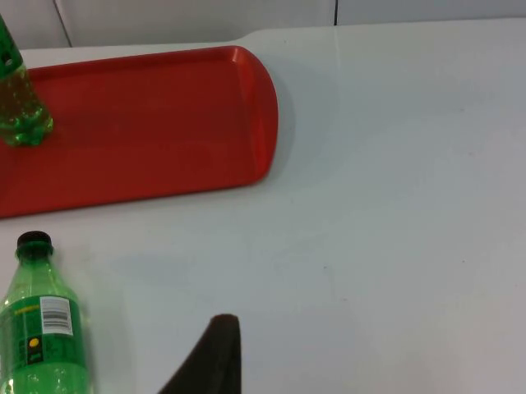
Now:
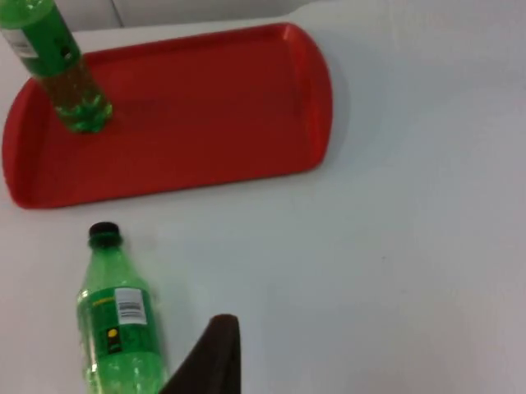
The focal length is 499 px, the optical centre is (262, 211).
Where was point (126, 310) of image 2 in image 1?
[51, 319]
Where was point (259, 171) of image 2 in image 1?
[202, 185]
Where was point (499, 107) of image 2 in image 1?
[435, 129]
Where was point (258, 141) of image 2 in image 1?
[203, 156]
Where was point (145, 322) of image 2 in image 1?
[70, 332]
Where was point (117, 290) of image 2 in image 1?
[42, 298]
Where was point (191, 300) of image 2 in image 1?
[124, 312]
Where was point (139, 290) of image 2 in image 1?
[66, 300]
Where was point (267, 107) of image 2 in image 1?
[213, 124]
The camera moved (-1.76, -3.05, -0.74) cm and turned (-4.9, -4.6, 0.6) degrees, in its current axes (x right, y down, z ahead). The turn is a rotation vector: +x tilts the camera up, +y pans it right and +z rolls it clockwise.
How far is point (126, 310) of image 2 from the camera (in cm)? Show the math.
Same point in image 1: (51, 319)
Lens distortion: small
Corrected for the turn = (51, 319) rotated by (4.9, 4.6, -0.6) degrees = (100, 274)
Parallax in y = 274 - 310 = -36 px
Pixels from centre = 274 - 211 = 63 px
Depth = (focal length · move down - pixels from centre · move ahead) / parallax = (499 · (-3.05) - 63 · (-0.74)) / (-36) = (-1521.95 - (-46.62)) / (-36) = -1475.33 / (-36) = 41.0 cm
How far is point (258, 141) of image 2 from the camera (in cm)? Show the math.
Same point in image 1: (203, 156)
Lens distortion: small
Corrected for the turn = (203, 156) rotated by (4.9, 4.6, -0.6) degrees = (242, 113)
Parallax in y = 113 - 141 = -28 px
Pixels from centre = 113 - 211 = -98 px
Depth = (focal length · move down - pixels from centre · move ahead) / parallax = (499 · (-3.05) - (-98) · (-0.74)) / (-28) = (-1521.95 - 72.52) / (-28) = -1594.47 / (-28) = 56.9 cm
